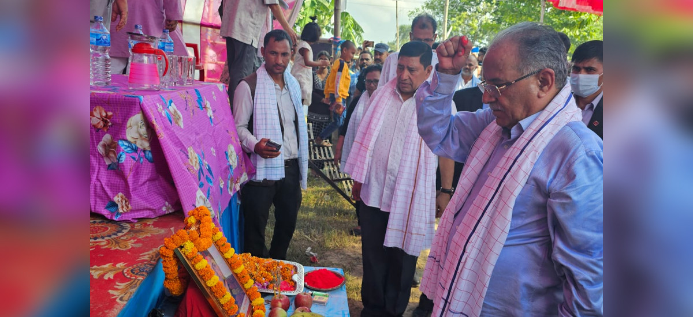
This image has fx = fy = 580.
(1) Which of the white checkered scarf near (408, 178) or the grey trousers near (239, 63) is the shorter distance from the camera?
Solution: The white checkered scarf.
